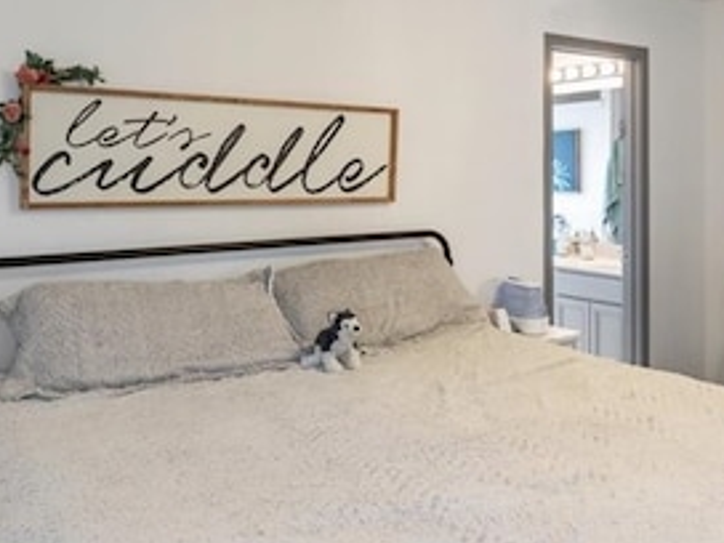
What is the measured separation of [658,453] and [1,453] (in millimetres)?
1466

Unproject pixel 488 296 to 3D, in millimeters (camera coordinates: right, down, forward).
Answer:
(608, 107, 3775)

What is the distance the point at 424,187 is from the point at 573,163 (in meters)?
2.47

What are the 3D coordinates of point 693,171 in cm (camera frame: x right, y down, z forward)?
(199, -61, 462)

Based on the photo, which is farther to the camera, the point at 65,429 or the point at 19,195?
the point at 19,195

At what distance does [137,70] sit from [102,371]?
1.06 metres

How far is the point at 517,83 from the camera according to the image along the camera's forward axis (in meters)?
3.78

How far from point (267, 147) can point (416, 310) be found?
0.85 meters

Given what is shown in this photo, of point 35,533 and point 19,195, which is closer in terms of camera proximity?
point 35,533

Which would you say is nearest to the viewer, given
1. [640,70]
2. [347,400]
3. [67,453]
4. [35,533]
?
[35,533]

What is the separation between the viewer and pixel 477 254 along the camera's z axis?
3.73 meters

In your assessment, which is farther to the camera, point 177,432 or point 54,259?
point 54,259

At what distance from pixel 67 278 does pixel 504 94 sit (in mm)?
2184

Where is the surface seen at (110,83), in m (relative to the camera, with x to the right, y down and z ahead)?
(-0.87, -0.65, 2.66)

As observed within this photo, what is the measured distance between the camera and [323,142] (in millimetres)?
3145

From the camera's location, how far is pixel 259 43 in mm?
2970

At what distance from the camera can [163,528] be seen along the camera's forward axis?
57.2 inches

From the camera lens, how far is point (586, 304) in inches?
188

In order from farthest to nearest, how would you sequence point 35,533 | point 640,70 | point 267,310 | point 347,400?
1. point 640,70
2. point 267,310
3. point 347,400
4. point 35,533

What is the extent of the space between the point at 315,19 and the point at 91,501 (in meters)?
2.15

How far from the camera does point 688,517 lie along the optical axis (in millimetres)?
1453

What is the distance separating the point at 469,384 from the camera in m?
2.40

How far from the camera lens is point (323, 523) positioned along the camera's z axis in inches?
58.2
